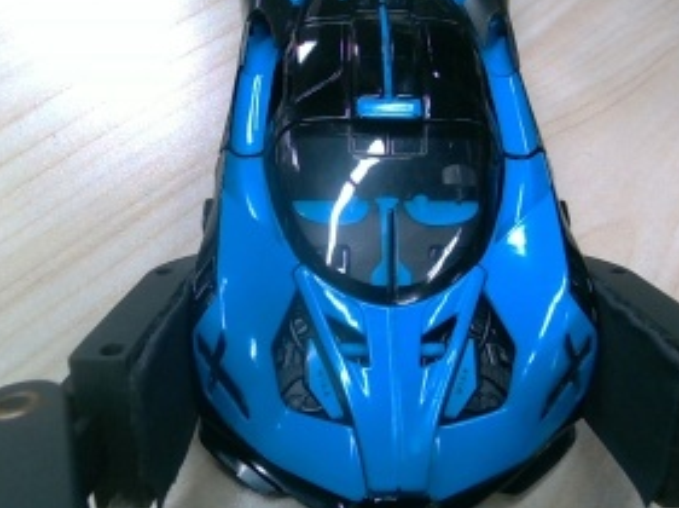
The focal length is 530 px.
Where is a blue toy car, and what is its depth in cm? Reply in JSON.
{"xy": [395, 335], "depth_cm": 7.7}
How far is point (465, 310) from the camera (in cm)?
7.9
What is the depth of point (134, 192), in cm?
12.8
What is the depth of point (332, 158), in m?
0.086
